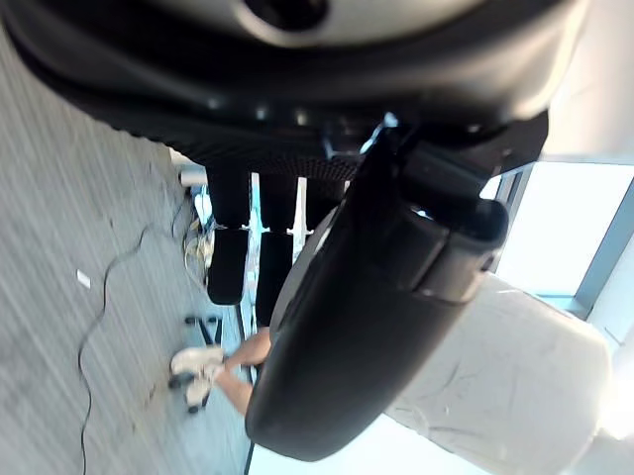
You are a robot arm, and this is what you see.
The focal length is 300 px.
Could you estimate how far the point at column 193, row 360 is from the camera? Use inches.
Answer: 67
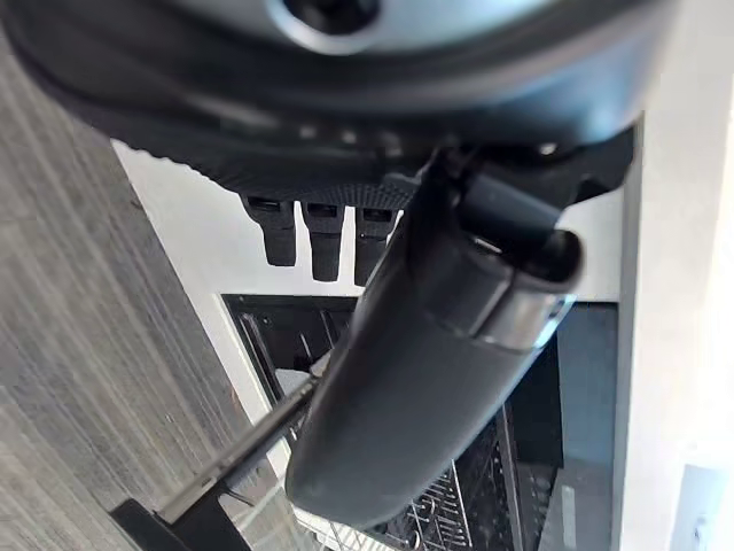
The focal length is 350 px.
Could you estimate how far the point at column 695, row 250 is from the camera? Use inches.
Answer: 9
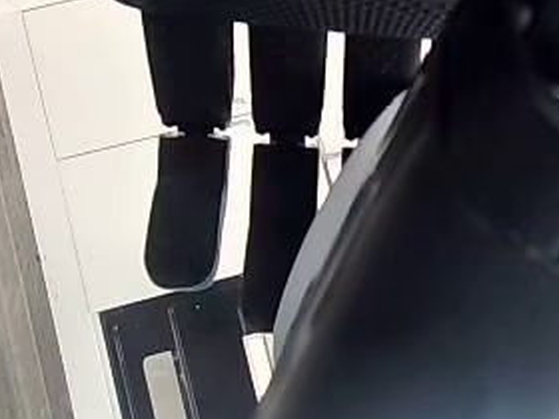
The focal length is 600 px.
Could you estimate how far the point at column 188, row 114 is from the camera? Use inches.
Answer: 6
